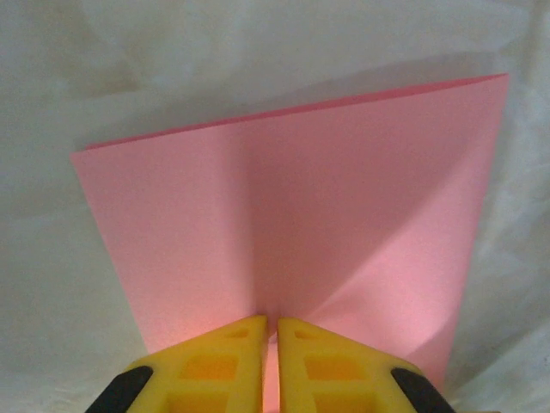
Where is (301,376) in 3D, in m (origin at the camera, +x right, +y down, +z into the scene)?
(0.006, 0.030, 0.061)

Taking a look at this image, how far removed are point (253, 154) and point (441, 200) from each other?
0.185ft

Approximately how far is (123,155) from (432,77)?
0.237 feet

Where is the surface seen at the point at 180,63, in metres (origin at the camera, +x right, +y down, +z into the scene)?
(-0.016, -0.027, 0.061)

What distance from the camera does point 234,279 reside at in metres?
0.082

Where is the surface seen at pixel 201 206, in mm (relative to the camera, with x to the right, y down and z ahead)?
(-14, -1, 72)

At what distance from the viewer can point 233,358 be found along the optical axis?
0.228ft

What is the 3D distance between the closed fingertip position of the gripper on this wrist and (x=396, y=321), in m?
0.044

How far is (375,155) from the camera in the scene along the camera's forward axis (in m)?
0.080

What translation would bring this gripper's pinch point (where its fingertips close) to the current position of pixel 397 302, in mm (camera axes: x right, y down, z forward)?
(39, -5, 12)

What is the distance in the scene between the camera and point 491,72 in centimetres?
8.6

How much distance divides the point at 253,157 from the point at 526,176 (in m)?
0.093

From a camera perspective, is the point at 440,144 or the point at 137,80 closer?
the point at 137,80

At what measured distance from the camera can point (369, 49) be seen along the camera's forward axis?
0.073m

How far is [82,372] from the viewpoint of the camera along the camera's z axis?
3.12 inches

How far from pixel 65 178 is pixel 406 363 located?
0.074 meters

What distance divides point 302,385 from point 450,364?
10.9cm

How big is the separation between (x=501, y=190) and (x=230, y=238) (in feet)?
0.287

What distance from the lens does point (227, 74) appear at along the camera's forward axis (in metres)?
0.065

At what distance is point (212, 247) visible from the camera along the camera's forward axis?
7.6 cm

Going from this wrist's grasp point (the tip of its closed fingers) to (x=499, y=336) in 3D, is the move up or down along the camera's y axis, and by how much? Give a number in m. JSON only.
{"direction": "down", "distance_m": 0.020}

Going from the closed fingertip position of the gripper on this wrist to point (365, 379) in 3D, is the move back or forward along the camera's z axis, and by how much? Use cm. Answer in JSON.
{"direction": "back", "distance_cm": 3.1}

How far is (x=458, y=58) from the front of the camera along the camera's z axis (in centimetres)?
8.1
